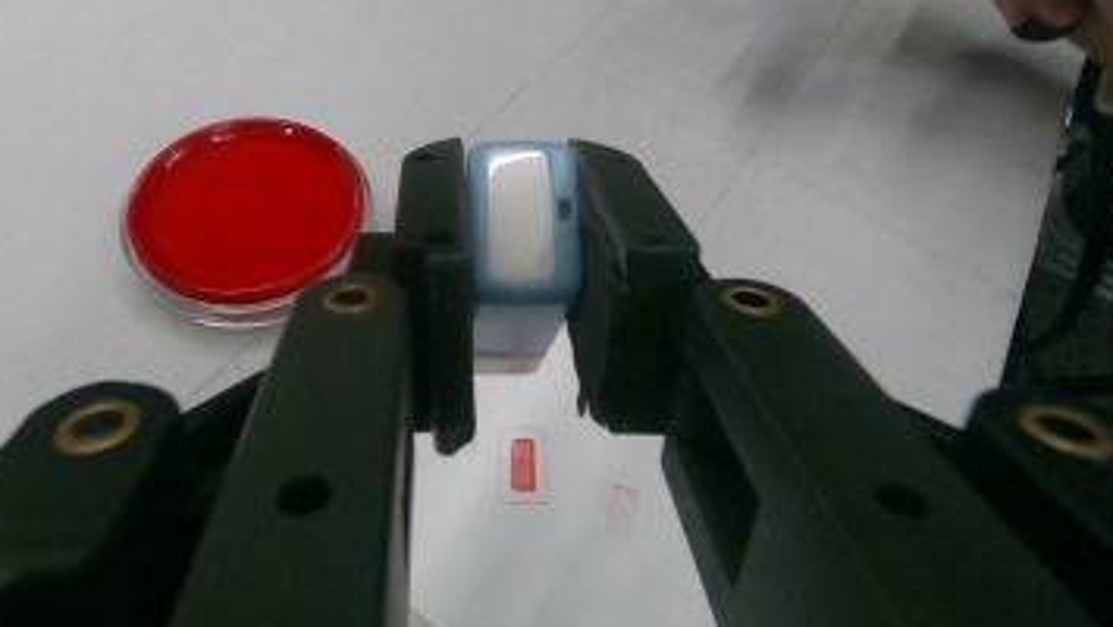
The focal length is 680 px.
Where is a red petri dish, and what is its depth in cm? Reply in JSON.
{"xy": [249, 202], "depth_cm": 22.4}
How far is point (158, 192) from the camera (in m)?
0.222
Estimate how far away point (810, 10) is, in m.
0.340
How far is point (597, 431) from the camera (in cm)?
20.2
